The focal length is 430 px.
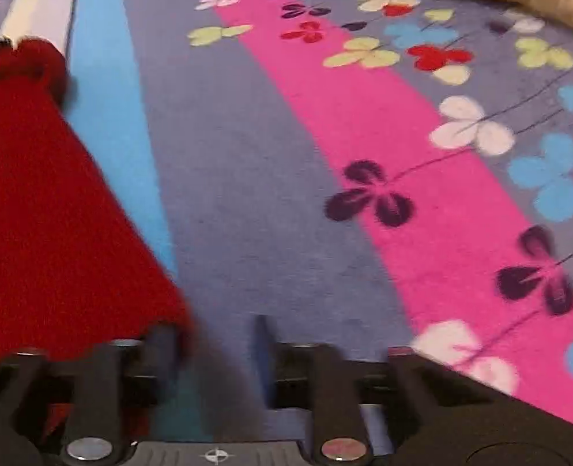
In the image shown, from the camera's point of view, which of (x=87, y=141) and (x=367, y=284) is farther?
(x=87, y=141)

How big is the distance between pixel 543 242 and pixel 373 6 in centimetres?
36.8

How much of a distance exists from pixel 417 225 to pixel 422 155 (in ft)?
0.219

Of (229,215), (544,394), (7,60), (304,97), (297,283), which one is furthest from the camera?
(7,60)

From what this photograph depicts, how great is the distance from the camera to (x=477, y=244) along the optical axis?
0.838 ft

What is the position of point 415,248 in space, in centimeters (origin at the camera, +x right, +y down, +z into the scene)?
(8.0, 1.0, 26.1)

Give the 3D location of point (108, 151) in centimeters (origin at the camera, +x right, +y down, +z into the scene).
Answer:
(-16.3, -7.5, 36.9)

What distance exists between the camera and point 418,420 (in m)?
0.067

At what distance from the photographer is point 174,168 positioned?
338 mm

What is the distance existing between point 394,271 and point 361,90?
0.186 meters

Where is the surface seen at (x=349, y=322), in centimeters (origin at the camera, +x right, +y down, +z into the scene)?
(3.6, 5.0, 23.9)

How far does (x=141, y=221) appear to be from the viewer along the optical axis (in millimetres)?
307

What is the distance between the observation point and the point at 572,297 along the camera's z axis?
222 millimetres

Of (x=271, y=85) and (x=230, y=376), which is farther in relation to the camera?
(x=271, y=85)

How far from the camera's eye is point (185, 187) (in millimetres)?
322

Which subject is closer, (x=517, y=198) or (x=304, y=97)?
(x=517, y=198)

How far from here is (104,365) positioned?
8.0cm

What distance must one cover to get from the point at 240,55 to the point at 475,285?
0.341 meters

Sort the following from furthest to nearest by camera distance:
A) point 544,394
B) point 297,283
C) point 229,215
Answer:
point 229,215 → point 297,283 → point 544,394

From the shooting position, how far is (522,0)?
0.406 metres

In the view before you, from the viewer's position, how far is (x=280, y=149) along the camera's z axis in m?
0.333

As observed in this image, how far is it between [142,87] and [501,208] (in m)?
0.371

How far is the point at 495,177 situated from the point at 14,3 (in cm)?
121.4
